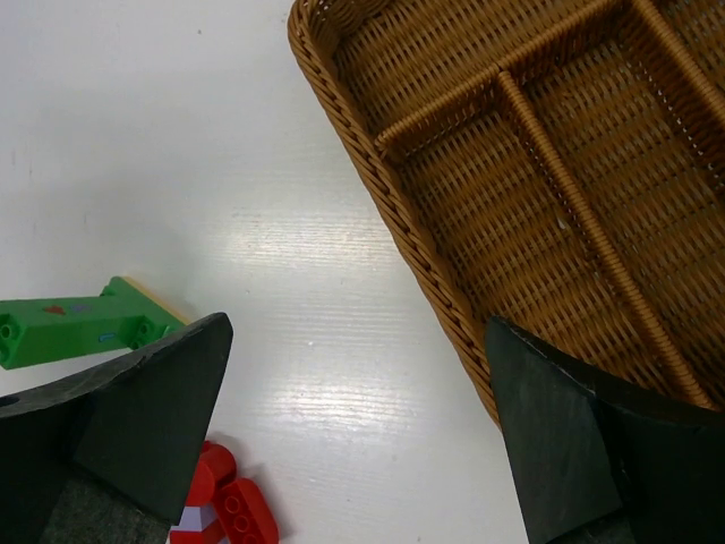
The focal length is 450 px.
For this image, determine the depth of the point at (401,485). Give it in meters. roughly 0.338 m
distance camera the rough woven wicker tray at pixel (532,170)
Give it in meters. roughly 0.311 m
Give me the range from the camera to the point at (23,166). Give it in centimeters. roughly 44.1 cm
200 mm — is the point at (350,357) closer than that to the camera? no
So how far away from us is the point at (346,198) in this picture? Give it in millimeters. roughly 354 mm
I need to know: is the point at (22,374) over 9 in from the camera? yes
